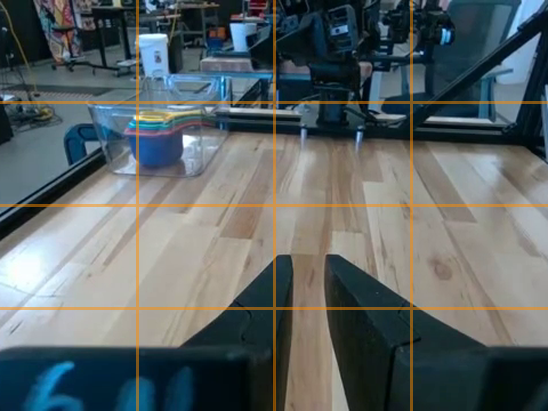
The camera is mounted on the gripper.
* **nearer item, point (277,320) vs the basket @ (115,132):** point (277,320)
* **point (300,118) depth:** 0.77 metres
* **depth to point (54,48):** 4.42 metres
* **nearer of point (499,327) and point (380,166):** point (499,327)
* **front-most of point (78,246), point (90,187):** point (78,246)
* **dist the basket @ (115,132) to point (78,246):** 0.21 metres
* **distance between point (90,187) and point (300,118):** 0.42 metres
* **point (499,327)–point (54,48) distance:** 5.37 metres
